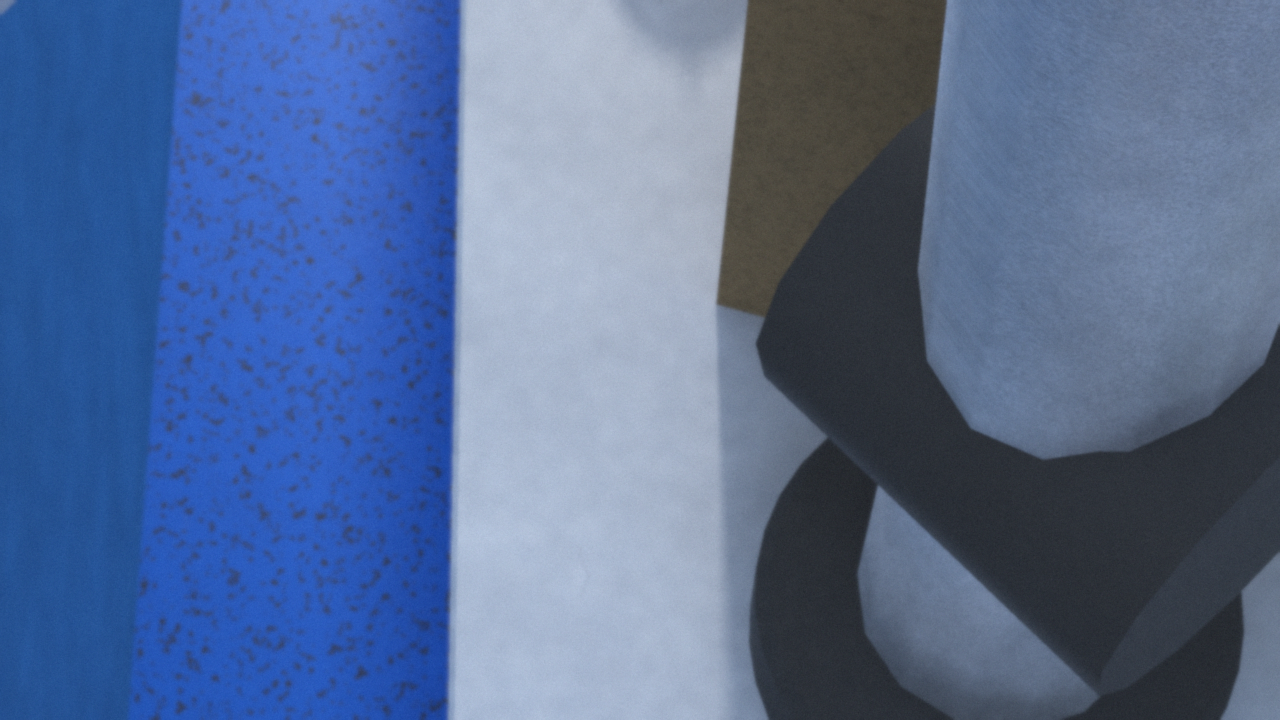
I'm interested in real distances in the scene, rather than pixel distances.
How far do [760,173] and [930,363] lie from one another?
7.05 inches

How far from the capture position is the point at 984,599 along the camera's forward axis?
0.726 meters

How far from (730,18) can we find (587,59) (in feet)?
0.167

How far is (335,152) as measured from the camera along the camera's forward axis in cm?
174.7

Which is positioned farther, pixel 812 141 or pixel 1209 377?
pixel 812 141

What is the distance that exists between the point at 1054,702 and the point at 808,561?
83 mm

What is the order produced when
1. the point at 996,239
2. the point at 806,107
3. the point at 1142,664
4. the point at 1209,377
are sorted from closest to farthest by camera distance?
the point at 996,239, the point at 1209,377, the point at 1142,664, the point at 806,107

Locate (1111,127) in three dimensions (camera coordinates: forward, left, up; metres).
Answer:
(0.509, -0.085, 0.042)

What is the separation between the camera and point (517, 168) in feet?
3.017

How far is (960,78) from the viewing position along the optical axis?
21.43 inches

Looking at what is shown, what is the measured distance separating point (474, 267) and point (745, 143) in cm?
12.5

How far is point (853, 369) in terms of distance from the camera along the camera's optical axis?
0.672 meters

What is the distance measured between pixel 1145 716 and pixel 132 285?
0.905 metres

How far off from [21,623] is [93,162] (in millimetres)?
294

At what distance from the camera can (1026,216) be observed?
555 mm

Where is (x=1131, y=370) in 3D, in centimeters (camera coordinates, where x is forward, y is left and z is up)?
(59.8, -10.3, -0.2)

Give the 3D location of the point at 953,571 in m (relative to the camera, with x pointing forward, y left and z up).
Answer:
(0.724, -0.080, -0.054)

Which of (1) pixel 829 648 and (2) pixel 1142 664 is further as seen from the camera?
(1) pixel 829 648

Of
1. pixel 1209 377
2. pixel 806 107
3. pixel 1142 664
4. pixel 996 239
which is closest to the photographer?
pixel 996 239

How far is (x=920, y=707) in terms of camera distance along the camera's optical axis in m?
0.797

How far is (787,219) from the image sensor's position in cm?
84.2

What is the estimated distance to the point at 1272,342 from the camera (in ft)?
2.102
